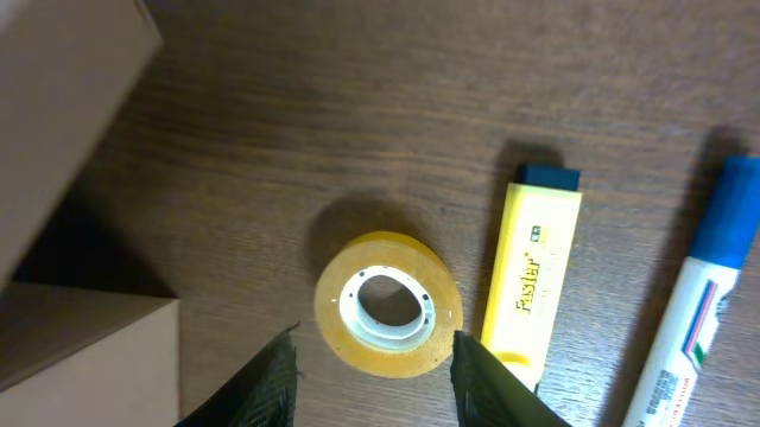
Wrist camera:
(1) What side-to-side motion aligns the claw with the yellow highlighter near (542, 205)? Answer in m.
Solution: 0.060 metres right
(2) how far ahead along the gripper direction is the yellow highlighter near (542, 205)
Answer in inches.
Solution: 2.2 inches
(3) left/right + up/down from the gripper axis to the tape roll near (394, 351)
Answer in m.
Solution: 0.007 metres right, then 0.041 metres down
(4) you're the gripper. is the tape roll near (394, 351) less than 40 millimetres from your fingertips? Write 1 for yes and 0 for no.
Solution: 0
